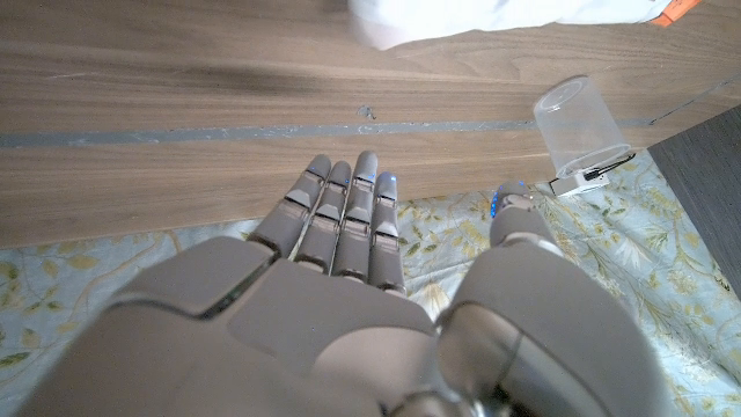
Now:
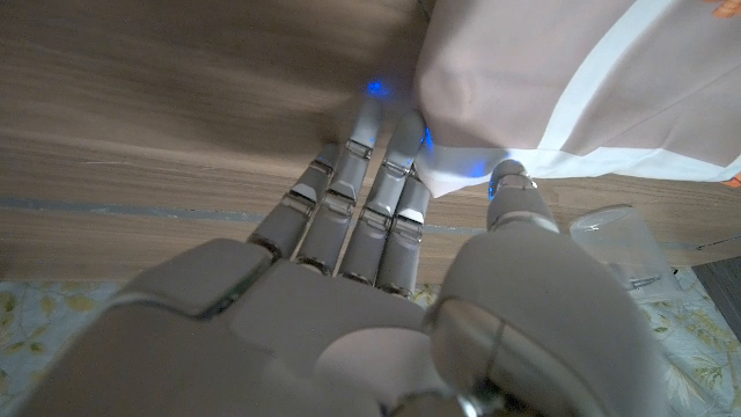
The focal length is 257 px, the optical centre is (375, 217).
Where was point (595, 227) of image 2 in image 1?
[557, 107]
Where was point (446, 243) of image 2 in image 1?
[422, 146]
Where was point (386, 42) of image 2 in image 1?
out of view
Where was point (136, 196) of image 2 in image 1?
[110, 118]
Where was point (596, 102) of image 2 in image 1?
out of view
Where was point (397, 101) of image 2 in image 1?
out of view
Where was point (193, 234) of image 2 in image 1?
[178, 163]
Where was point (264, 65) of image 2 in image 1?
out of view
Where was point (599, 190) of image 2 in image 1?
[555, 59]
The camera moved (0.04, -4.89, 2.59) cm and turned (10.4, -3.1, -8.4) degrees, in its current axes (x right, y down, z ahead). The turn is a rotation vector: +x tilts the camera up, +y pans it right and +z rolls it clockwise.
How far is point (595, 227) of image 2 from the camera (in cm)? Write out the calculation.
Match in image 1: (557, 107)
Lens distortion: small, but non-square pixels can throw off triangulation
Estimated depth ≈ 30.9 cm
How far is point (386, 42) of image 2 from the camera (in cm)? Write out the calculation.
Match in image 1: out of view, so can't triangulate
Estimated depth ≈ 11.9 cm
